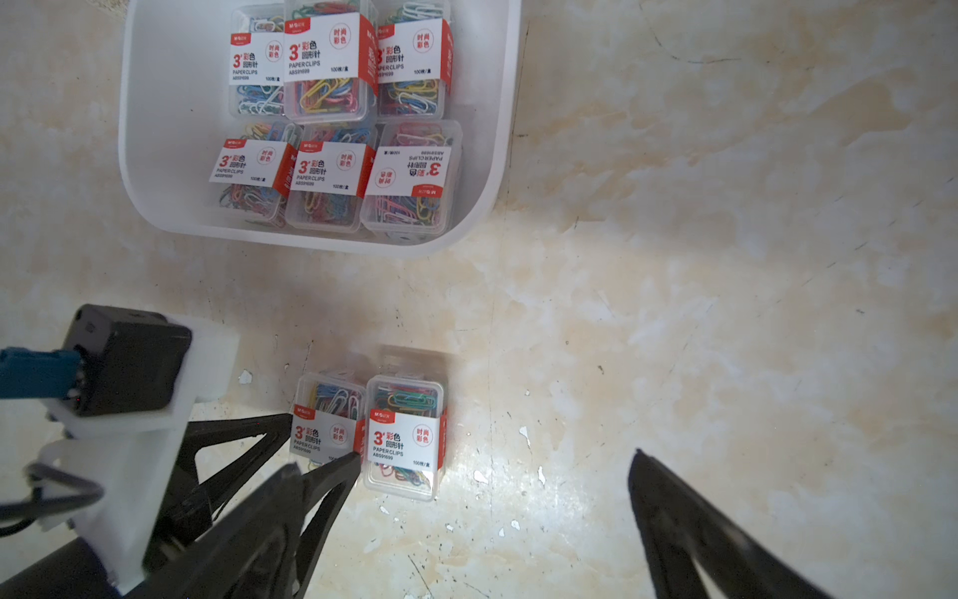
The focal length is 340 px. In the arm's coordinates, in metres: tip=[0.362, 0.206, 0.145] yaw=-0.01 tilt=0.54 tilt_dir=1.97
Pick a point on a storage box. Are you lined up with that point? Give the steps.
Storage box: at (499, 130)
Going straight down, the gripper lands at: (518, 379)
Error right in the picture ≈ -0.002 m
Error up in the picture ≈ 0.123 m
Picture right, in the arm's axes = (cos(yaw), sin(yaw)) = (cos(-0.01), sin(-0.01)) = (1.000, -0.010)
Picture up, in the arm's axes = (-sin(yaw), cos(yaw)) = (0.010, 1.000)
Move = error right × picture right + error up × picture up = -0.002 × (1.000, -0.010) + 0.123 × (0.010, 1.000) = (-0.001, 0.123) m
Target = tip + move = (0.362, 0.206) + (-0.001, 0.123) = (0.361, 0.329) m
Distance to move = √((-0.001)² + 0.123²) = 0.123 m
Lined up (within 0.02 m)? 0.123 ≥ 0.02, so no
